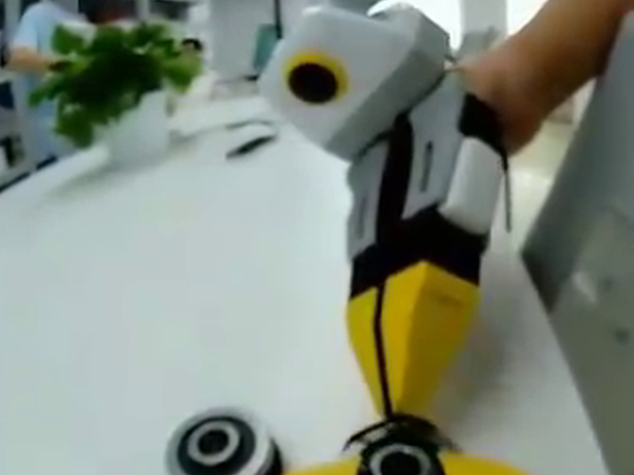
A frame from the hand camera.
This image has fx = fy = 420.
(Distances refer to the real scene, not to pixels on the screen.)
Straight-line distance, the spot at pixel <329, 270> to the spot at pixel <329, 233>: 0.06 m.
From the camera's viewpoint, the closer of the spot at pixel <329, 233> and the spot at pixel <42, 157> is the spot at pixel <329, 233>.
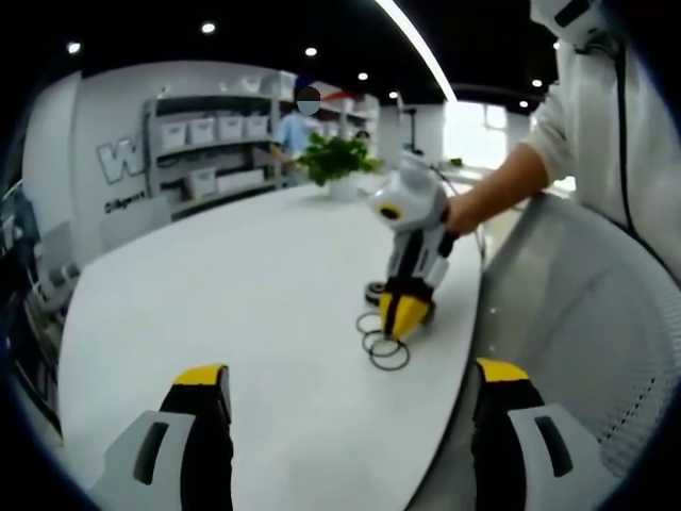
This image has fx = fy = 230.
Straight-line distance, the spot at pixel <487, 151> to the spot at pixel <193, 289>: 5.38 m.
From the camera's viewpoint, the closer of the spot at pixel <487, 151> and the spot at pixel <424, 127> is the spot at pixel <487, 151>.
